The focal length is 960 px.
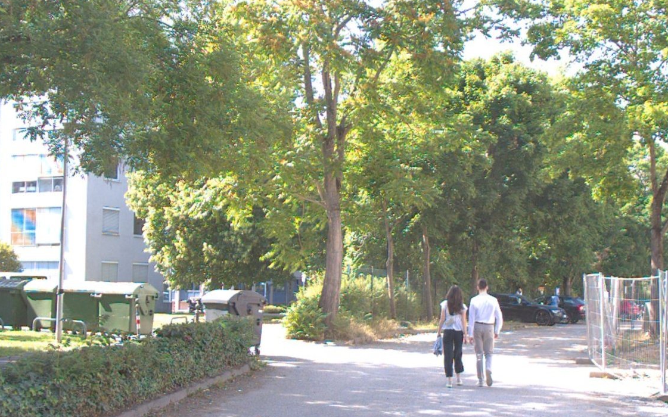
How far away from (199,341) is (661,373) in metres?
10.1

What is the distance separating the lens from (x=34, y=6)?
384 inches

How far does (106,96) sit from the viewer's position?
30.5ft

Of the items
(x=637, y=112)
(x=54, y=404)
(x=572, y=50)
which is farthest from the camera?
(x=572, y=50)

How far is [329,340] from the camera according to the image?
26.2 metres

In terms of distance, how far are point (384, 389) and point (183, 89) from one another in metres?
5.62

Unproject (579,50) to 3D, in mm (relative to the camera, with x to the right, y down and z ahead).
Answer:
(7300, -4470, 29003)

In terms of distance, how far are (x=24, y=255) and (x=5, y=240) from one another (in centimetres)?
173

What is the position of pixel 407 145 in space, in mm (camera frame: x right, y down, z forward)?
(2369, -1924, 31296)

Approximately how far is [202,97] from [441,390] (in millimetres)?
6002

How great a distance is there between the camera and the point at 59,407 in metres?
8.59

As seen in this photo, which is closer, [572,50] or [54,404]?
[54,404]

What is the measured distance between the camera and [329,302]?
27.1 m

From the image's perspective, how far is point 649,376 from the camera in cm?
1849

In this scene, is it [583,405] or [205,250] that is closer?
[583,405]

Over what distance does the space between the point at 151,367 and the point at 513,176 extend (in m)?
28.2

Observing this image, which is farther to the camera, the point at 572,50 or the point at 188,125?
the point at 572,50

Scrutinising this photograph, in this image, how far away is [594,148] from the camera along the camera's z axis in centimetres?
2668

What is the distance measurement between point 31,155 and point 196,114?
1908 inches

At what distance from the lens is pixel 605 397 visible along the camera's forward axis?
15077 mm

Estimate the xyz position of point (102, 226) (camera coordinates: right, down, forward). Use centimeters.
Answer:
(-1380, 99, 5711)

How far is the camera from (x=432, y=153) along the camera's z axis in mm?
26949

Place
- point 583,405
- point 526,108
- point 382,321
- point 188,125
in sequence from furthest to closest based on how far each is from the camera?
point 526,108 > point 382,321 > point 583,405 > point 188,125
